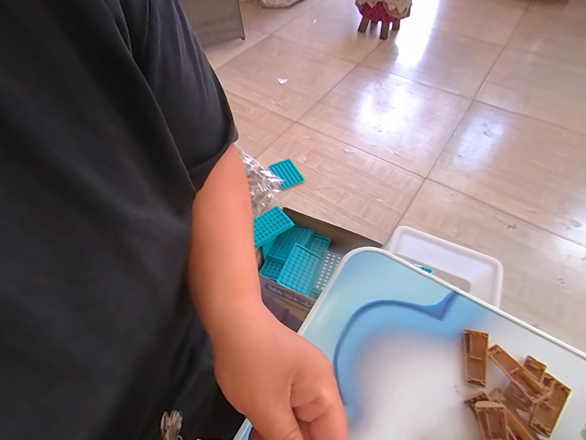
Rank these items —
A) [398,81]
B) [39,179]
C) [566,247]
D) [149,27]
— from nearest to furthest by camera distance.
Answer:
[39,179] → [149,27] → [566,247] → [398,81]

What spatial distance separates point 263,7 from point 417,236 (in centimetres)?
192.8

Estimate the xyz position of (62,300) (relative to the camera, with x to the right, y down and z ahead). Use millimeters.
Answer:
(-121, 43, 153)

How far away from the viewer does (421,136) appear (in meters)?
1.23

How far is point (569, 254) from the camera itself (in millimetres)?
920

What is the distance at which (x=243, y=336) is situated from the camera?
0.621 feet

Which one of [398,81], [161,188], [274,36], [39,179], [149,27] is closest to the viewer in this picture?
[39,179]

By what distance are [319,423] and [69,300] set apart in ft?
0.53

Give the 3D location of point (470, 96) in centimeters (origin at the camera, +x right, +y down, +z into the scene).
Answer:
(85.3, -59.6, 140.1)

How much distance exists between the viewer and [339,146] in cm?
119.9

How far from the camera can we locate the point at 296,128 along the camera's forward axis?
127.5 cm

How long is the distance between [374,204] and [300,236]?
32.9cm

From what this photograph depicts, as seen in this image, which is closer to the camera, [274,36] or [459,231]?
[459,231]

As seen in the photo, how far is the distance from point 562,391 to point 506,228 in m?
0.86

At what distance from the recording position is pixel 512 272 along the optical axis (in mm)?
900

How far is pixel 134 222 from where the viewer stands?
6.99 inches

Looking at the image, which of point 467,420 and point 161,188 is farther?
point 467,420

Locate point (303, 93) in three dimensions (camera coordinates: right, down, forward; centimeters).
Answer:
(4.9, -60.1, 137.9)

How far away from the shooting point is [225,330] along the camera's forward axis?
0.638 feet

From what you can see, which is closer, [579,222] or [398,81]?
[579,222]

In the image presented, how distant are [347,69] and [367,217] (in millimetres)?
1025

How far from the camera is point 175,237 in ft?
0.72

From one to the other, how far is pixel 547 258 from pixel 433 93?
37.15 inches
